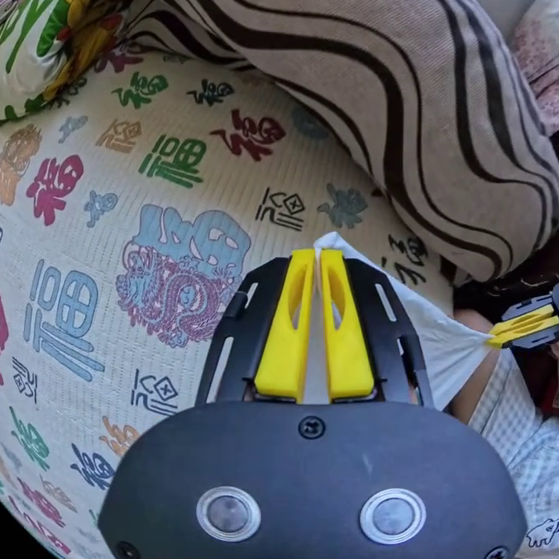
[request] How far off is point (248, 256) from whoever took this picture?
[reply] It's roughly 29.4 centimeters from the lens.
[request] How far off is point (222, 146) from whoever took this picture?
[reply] It's roughly 31.4 centimeters from the lens.
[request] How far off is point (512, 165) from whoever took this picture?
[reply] It's roughly 16.9 centimeters from the lens.
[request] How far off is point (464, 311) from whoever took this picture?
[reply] It's roughly 37.0 centimeters from the lens.
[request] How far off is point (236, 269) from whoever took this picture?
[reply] It's roughly 28.7 centimeters from the lens.
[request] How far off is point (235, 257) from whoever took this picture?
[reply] It's roughly 29.1 centimeters from the lens.
